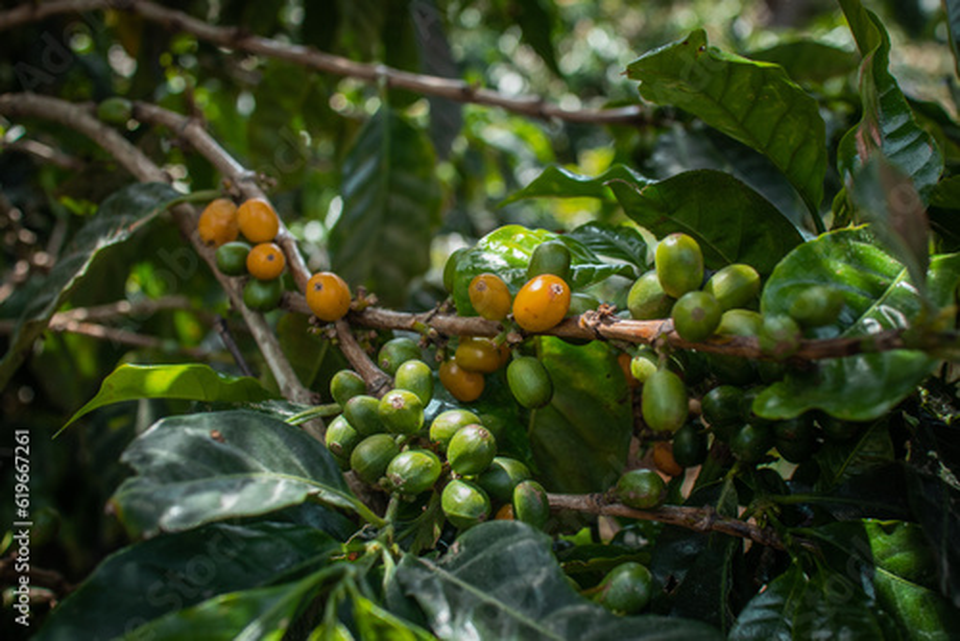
Question: What's the camera's distance to the green coffee cherry at (665,402)?
1: 11.1 cm
2: 22.9 cm
Answer: 2: 22.9 cm

Question: Calculate the distance from the orange coffee cherry at (542,304) to the thin twig at (636,334).
1: 2.6 cm
2: 4.5 cm
Answer: 1: 2.6 cm

Question: Is the orange coffee cherry at (542,304) at a shallower depth than the spot at pixel (532,419)?
1: No
2: Yes
Answer: 2: Yes

Question: Along the viewing direction, how far away is the thin twig at (636,334)?
1: 36.6 cm
2: 15.8 cm
3: 10.4 cm
4: 24.1 cm
Answer: 4: 24.1 cm

Question: What is the depth value of the spot at pixel (815,549)?
1: 51.2 cm
2: 24.8 cm
Answer: 2: 24.8 cm

Question: What's the distance from my viewpoint to the spot at pixel (490,294)?
1: 15.0 cm
2: 25.8 cm
3: 44.4 cm
Answer: 2: 25.8 cm

